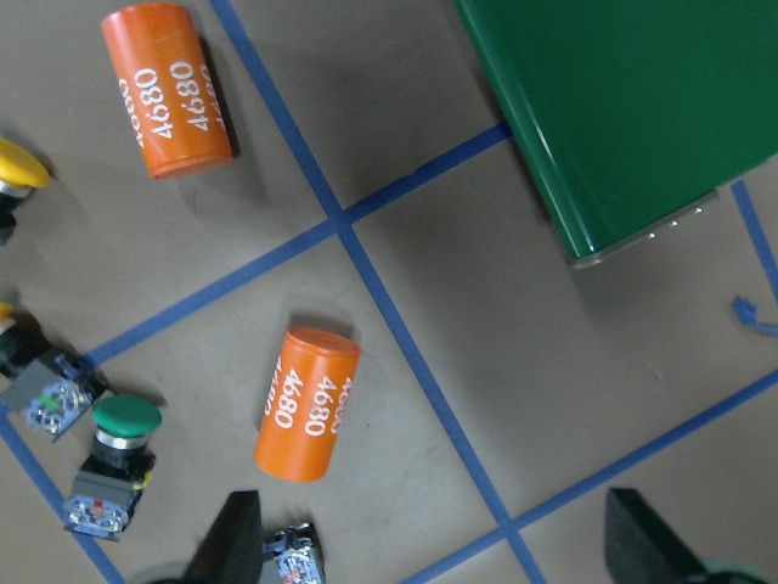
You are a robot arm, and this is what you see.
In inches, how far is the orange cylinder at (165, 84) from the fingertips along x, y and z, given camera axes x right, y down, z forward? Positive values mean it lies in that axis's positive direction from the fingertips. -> -5.0, -6.4, 4.7
